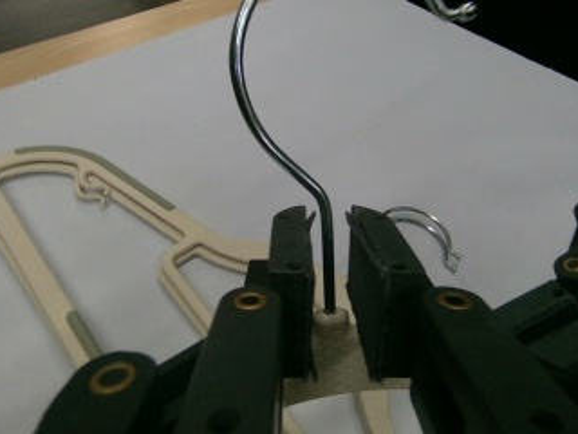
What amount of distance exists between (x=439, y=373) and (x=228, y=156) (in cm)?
23.8

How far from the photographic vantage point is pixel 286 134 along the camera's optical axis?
0.986ft

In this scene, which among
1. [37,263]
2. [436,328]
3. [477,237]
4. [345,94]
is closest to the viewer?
[436,328]

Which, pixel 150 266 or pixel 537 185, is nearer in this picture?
pixel 150 266

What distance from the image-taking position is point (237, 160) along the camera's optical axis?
0.281m

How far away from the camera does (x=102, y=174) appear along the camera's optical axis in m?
0.257

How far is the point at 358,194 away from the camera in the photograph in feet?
0.881

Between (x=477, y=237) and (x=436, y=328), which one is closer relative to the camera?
(x=436, y=328)

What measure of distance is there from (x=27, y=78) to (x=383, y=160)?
0.326 m

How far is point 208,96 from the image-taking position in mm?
323

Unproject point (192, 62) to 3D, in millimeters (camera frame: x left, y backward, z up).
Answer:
(87, -351, 139)

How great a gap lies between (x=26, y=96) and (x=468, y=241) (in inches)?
13.61

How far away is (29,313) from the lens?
0.661 ft

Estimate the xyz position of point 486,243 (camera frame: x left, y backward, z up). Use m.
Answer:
(-0.126, -0.250, -0.017)

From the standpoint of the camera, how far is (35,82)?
0.318m

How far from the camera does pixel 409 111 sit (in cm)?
33.0

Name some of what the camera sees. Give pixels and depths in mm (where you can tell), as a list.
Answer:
- steel hook (257,123)
- loose hook (430,228): 254 mm

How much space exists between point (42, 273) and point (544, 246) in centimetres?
30.2
